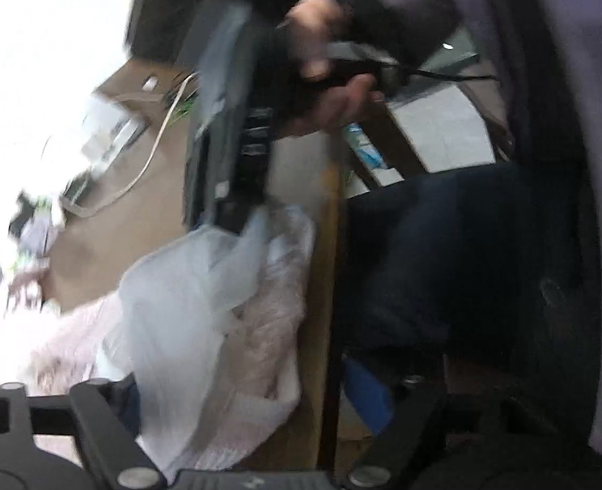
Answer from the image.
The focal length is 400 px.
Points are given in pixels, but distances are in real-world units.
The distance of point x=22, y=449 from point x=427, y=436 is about 3 in.
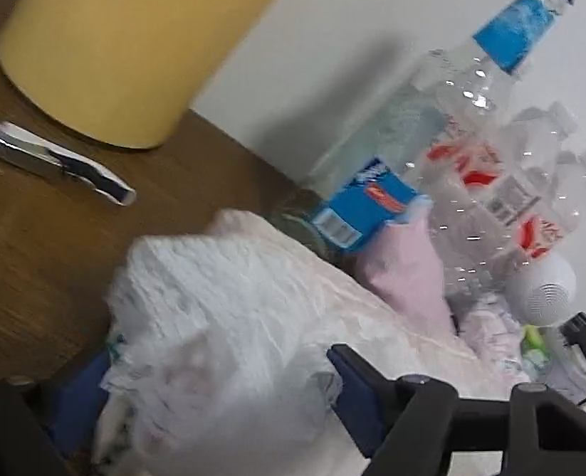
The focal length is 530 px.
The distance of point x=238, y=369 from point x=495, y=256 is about 17 in.
